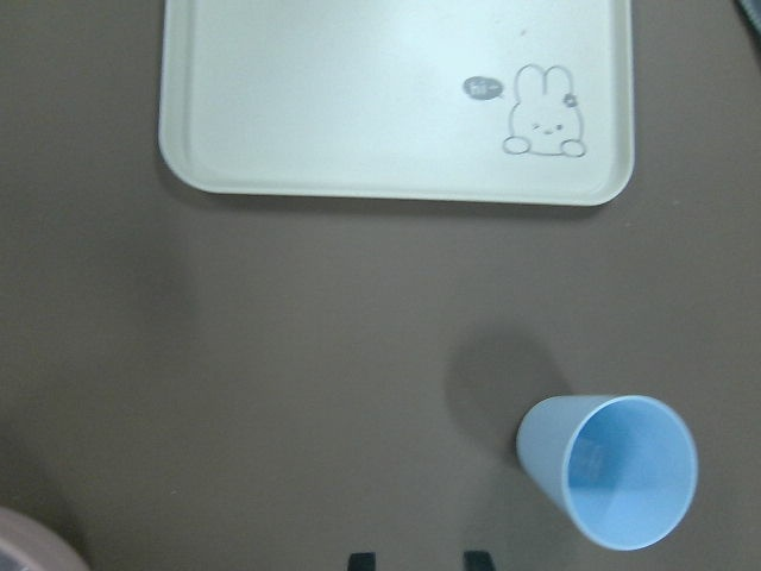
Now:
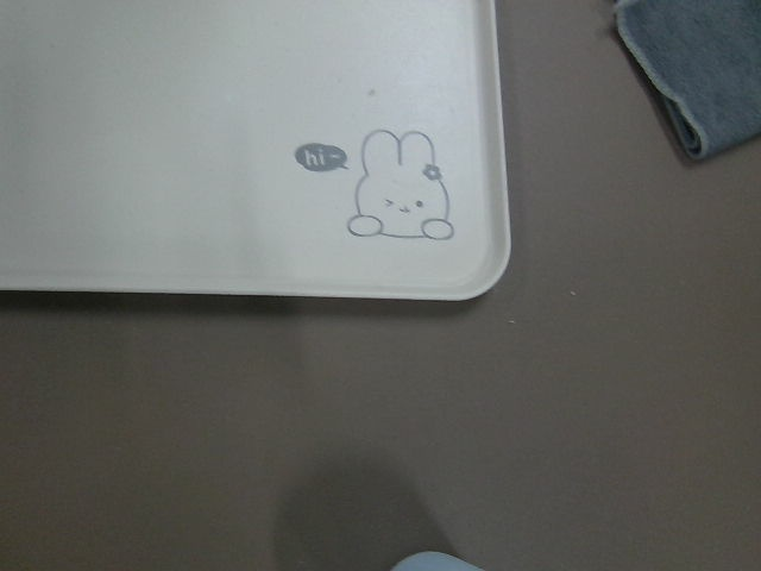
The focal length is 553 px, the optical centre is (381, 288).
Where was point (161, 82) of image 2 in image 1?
[357, 24]
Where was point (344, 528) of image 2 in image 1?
[500, 375]
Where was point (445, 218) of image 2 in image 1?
[579, 139]
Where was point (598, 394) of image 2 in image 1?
[693, 284]
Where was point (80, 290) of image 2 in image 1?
[312, 192]
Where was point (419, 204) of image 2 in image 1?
[558, 127]
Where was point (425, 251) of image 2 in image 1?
[563, 167]
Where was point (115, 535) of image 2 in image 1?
[341, 372]
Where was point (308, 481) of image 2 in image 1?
[475, 340]
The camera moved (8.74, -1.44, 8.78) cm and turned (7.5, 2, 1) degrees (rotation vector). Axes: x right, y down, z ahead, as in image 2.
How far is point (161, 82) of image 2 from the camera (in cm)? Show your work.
Same point in image 1: (357, 24)
Lens distortion: small
Without the rotation = (357, 24) rotated by (-7.5, -2, -1) degrees = (336, 108)
Parallax in x = 336 - 161 = 175 px
Pixels from centre = 336 - 381 = -45 px
Depth = (focal length * move right - pixels from centre * move ahead) / parallax = (553 * 8.74 - (-45) * 8.78) / 175 = (4833.22 - (-395.1)) / 175 = 5228.32 / 175 = 29.9 cm
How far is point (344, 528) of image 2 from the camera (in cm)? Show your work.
Same point in image 1: (500, 375)
Lens distortion: small
Without the rotation = (500, 375) rotated by (-7.5, -2, -1) degrees = (485, 448)
Parallax in x = 485 - 344 = 141 px
Pixels from centre = 485 - 381 = 104 px
Depth = (focal length * move right - pixels from centre * move ahead) / parallax = (553 * 8.74 - 104 * 8.78) / 141 = (4833.22 - 913.12) / 141 = 3920.1 / 141 = 27.8 cm
